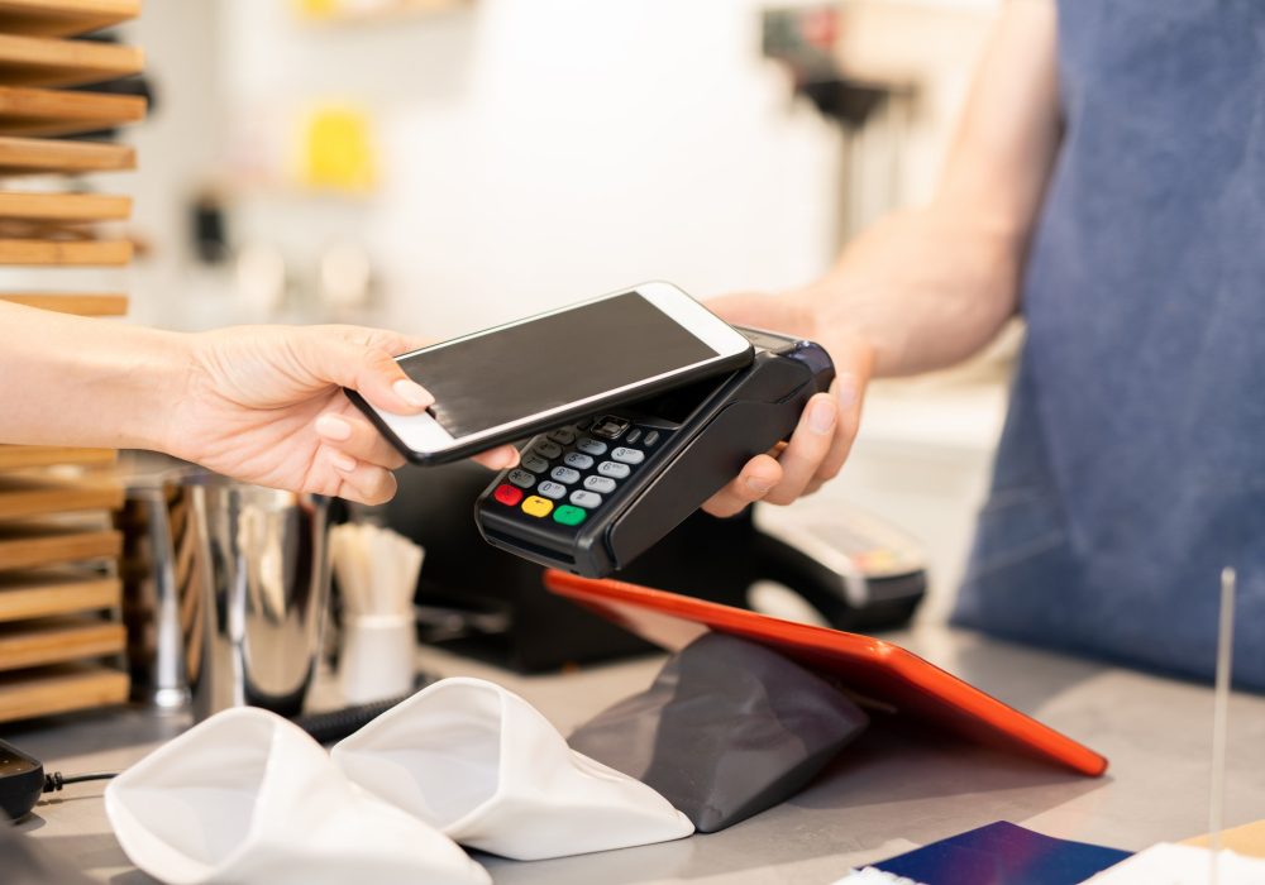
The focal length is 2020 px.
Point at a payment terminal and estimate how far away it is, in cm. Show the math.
Position in the image: (648, 463)
Endpoints: (491, 544), (830, 362)
Size in pixels = sqrt((830 - 491)^2 + (544 - 362)^2) = 385 px
True size: about 14.5 cm
Depth = focal length * true size / size in pixels = 2020 * 14.5 / 385 = 76.1 cm
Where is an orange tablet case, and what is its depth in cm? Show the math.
Position in the image: (836, 661)
Endpoints: (548, 574), (1106, 760)
Size in pixels = sqrt((1106 - 548)^2 + (760 - 574)^2) = 588 px
True size: about 22.9 cm
Depth = focal length * true size / size in pixels = 2020 * 22.9 / 588 = 78.7 cm
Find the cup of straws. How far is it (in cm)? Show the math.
Position in the image: (376, 611)
Endpoints: (372, 525), (380, 699)
Size in pixels = sqrt((380 - 372)^2 + (699 - 525)^2) = 174 px
True size: about 8.0 cm
Depth = focal length * true size / size in pixels = 2020 * 8.0 / 174 = 92.9 cm
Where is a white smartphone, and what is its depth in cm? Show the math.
Position in the image: (555, 369)
Endpoints: (377, 422), (726, 324)
Size in pixels = sqrt((726 - 377)^2 + (422 - 324)^2) = 362 px
True size: about 13.5 cm
Depth = focal length * true size / size in pixels = 2020 * 13.5 / 362 = 75.3 cm
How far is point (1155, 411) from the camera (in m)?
1.005
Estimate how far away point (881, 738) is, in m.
0.845
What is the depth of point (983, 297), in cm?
110.3
